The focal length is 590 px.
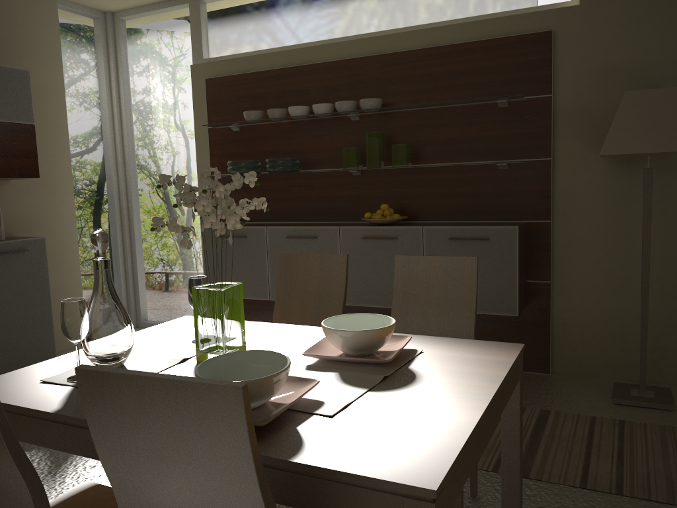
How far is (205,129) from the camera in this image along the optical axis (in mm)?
5040

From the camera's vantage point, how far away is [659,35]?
3.50m

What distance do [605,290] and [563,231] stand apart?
18.2 inches

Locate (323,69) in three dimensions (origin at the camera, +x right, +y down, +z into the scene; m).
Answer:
(-0.11, -1.40, 4.44)

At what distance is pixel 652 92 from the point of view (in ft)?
10.4

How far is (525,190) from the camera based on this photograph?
3.90 meters

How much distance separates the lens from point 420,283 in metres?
2.48

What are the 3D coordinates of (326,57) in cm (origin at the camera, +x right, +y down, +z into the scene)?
(-9, -149, 446)

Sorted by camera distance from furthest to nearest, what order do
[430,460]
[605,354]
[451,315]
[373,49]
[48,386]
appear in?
[373,49]
[605,354]
[451,315]
[48,386]
[430,460]

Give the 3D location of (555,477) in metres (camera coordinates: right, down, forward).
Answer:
(0.97, 0.99, 2.61)

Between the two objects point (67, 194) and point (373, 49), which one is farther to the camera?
point (67, 194)

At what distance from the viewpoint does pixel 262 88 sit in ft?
15.4

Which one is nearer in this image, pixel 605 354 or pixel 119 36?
pixel 605 354

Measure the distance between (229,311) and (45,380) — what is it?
0.56 m

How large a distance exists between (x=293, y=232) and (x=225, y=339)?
2644 mm

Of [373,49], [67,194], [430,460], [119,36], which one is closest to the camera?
[430,460]

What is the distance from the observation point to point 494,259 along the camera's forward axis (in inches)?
146

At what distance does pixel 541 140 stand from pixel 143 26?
146 inches

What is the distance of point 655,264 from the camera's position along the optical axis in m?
3.66

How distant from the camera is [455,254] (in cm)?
382

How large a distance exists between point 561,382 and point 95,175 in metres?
4.31

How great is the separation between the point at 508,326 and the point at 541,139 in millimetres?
1278

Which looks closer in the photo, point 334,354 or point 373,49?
point 334,354
